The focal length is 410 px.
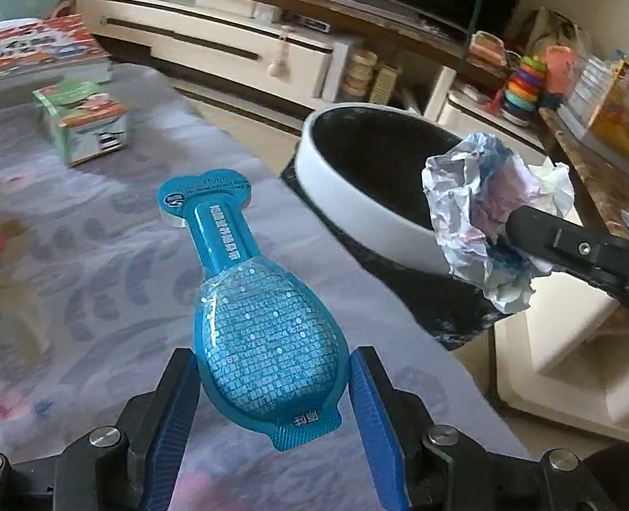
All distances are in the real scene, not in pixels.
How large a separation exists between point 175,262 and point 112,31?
62.94 inches

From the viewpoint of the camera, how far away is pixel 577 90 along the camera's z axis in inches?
32.33

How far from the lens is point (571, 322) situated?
67.3cm

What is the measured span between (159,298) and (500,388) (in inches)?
28.20

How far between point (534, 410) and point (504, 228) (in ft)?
2.328

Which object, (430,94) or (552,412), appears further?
(430,94)

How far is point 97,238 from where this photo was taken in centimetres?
19.9

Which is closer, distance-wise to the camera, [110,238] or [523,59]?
[110,238]

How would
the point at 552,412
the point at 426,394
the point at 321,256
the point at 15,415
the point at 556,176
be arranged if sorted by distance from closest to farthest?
the point at 15,415 → the point at 556,176 → the point at 426,394 → the point at 321,256 → the point at 552,412

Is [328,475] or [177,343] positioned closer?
[328,475]

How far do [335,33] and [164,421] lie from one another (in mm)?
1422

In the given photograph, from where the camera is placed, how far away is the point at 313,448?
0.514 feet

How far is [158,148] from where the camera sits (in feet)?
0.865

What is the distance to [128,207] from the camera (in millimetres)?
220

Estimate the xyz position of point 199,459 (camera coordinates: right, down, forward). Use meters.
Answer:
(-0.043, 0.078, 0.141)

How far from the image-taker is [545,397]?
2.276 feet

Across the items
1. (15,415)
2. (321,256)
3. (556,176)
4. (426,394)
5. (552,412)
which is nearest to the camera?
(15,415)

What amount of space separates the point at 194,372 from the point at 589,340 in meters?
1.023

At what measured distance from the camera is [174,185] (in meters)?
0.151

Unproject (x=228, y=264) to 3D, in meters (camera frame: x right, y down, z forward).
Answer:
(-0.028, 0.003, 0.134)

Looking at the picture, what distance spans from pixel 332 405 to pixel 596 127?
0.958m

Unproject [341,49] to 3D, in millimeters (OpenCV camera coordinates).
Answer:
(97, -656, 1208)

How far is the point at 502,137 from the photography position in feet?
3.894
